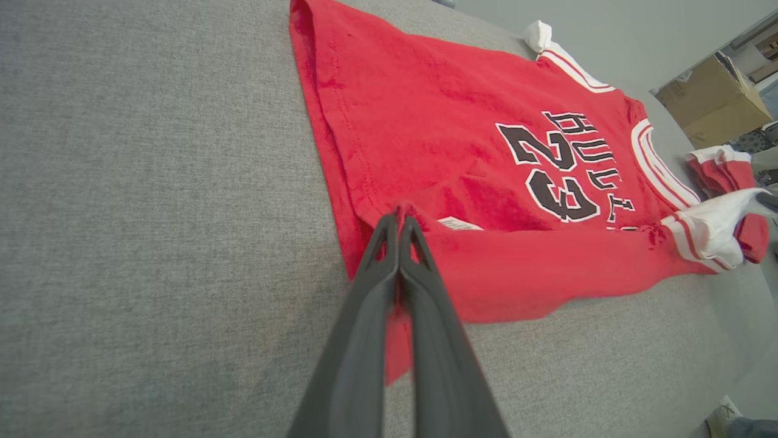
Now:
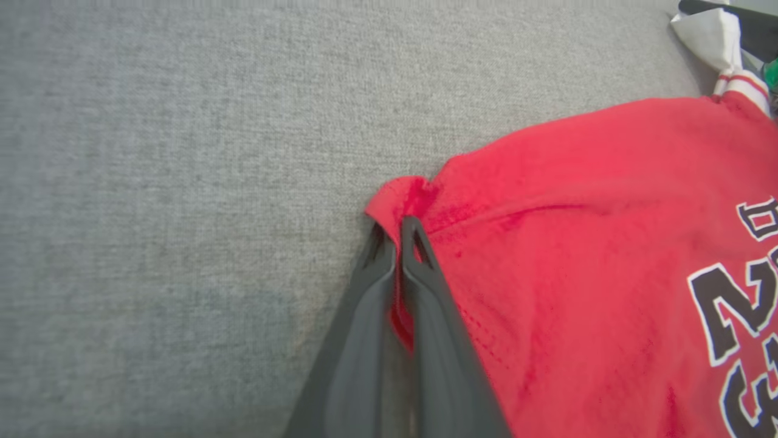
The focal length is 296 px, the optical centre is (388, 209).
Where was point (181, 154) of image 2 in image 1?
[203, 171]
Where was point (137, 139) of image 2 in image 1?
[176, 161]
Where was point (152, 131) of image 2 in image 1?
[185, 156]
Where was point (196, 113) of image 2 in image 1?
[212, 146]
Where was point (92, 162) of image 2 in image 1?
[148, 174]
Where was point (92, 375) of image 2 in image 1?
[149, 297]
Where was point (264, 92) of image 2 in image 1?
[254, 134]
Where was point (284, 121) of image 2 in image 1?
[267, 151]
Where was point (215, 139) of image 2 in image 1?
[224, 162]
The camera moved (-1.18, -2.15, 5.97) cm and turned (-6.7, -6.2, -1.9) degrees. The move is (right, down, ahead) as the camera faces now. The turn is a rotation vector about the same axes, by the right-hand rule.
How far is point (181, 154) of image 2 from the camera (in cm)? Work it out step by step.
Same point in image 1: (203, 171)
Lens distortion: small
Corrected for the turn = (203, 171) rotated by (6.7, 6.2, 1.9) degrees = (243, 133)
Disparity in x = 243 - 181 = 62 px
Pixels from centre = 243 - 388 = -145 px
Depth = (focal length * move right - pixels from centre * move ahead) / disparity = (296 * (-1.18) - (-145) * 5.97) / 62 = (-349.28 - (-865.65)) / 62 = 516.37 / 62 = 8.3 cm
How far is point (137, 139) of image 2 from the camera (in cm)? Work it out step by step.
Same point in image 1: (176, 161)
Lens distortion: too large to triangulate
Depth ~ 8.0 cm
